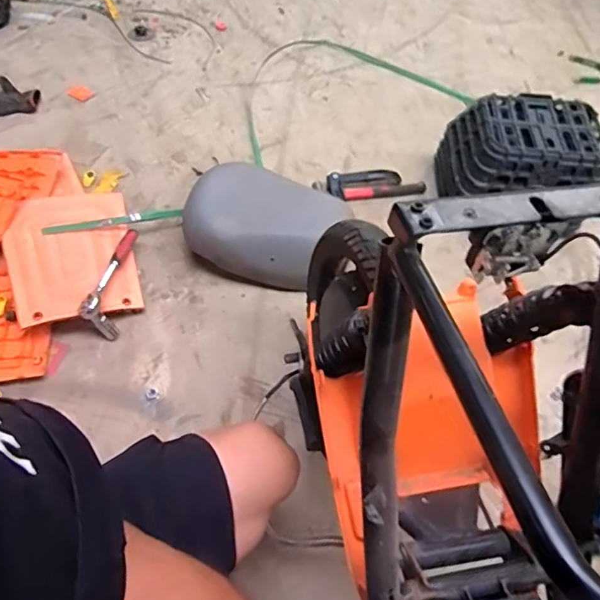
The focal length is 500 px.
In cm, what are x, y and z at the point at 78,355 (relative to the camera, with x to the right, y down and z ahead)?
(-42.9, 10.7, 93.3)

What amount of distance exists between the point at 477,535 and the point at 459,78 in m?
1.489

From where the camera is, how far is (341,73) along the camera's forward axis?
1.577 metres

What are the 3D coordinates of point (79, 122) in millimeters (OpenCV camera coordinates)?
(-605, -489, 1304)

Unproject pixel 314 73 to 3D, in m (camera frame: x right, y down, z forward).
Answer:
(0.043, -0.717, 1.560)

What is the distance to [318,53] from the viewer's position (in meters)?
1.614

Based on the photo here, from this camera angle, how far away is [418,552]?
0.553 meters

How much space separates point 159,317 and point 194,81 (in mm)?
830

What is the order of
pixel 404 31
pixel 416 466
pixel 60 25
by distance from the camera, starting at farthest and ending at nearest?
pixel 404 31, pixel 60 25, pixel 416 466

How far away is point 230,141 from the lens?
1.329 meters

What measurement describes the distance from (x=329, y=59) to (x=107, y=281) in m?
1.086

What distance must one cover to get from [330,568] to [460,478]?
30.4cm

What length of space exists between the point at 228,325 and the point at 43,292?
37.0 centimetres

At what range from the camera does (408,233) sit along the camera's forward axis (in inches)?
14.14

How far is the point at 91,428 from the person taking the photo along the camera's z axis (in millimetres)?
872

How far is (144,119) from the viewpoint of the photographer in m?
1.336

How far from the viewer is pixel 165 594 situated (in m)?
0.316

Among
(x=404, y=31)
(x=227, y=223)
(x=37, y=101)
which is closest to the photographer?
(x=227, y=223)

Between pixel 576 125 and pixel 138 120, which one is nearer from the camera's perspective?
pixel 576 125

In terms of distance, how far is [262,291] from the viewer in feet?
3.541

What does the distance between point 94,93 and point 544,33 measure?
154.6 cm

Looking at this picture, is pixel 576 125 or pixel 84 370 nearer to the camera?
pixel 84 370
